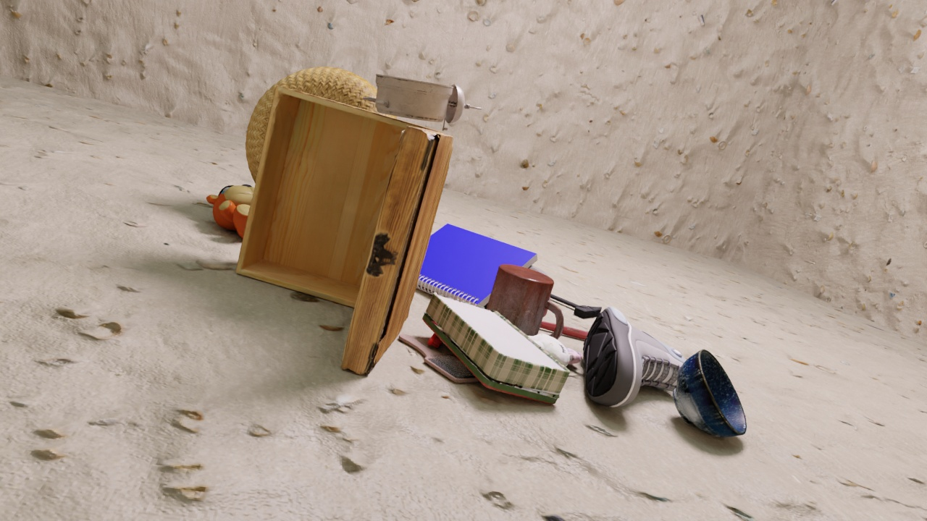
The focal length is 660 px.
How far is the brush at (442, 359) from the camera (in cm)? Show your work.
Opposite edges: (406, 334), (469, 383)
True span across the view ≈ 10.0 cm
Apparent span = √((469 - 406)² + (383 - 334)²) = 80 px
Depth = focal length × true span / apparent span = 660 × 10.0 / 80 = 82.5 cm
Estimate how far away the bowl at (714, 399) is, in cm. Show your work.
Opposite edges: (693, 355), (737, 436)
True span across the view ≈ 11.9 cm
Apparent span = √((737 - 693)² + (436 - 355)²) = 92 px
Depth = focal length × true span / apparent span = 660 × 11.9 / 92 = 85.4 cm
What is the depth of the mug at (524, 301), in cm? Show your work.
Opposite edges: (489, 297), (563, 322)
True span across the view ≈ 11.9 cm
Apparent span = √((563 - 489)² + (322 - 297)²) = 78 px
Depth = focal length × true span / apparent span = 660 × 11.9 / 78 = 100.7 cm
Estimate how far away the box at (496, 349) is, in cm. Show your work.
Opposite edges: (430, 299), (556, 400)
True span across the view ≈ 20.5 cm
Apparent span = √((556 - 430)² + (400 - 299)²) = 161 px
Depth = focal length × true span / apparent span = 660 × 20.5 / 161 = 84.0 cm
